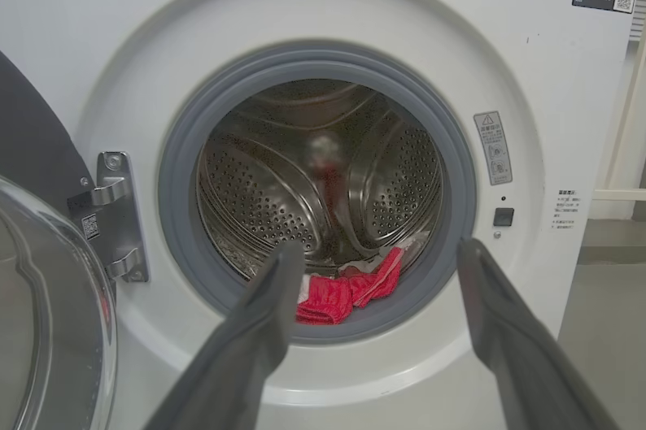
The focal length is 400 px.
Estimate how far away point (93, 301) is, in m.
0.247
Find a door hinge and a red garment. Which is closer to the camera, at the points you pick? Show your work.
Door hinge: at (104, 212), depth ≈ 35.1 cm
Red garment: at (339, 293), depth ≈ 49.3 cm
Compare the depths: 35.1 < 49.3
Answer: door hinge
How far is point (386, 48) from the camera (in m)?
0.365
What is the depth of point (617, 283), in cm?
118.7
